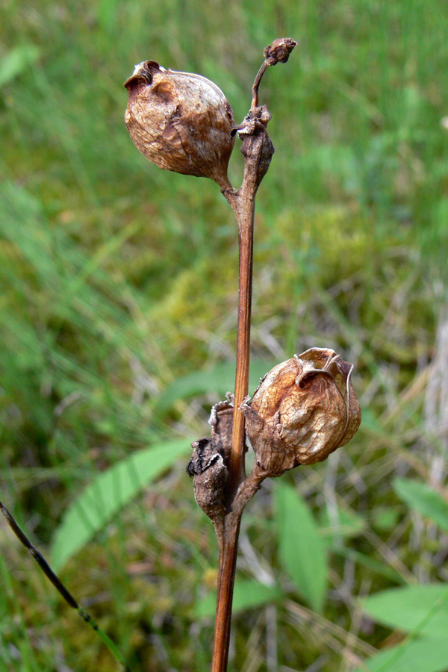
- Distance from the dried seed capsule @ (180, 122) to the broad green leaf @ (111, 496)?
a. 354mm
b. 136mm
c. 219mm
- b
- I'd like to know how much farther the broad green leaf @ (111, 496) is than the dried seed capsule @ (180, 122) from where the camera is.
a. 72mm
b. 178mm
c. 114mm
- c
- Determine whether the surface at (134, 427) is positioned at a distance of less than 140mm from the camera.
a. No
b. Yes
- a
- Find the depth of the surface at (316, 393).
a. 426mm
b. 211mm
c. 52mm
d. 104mm
- d
- Please tell me whether the surface at (30, 353) or the surface at (367, 565) is farther from the camera.
a. the surface at (30, 353)
b. the surface at (367, 565)
- a
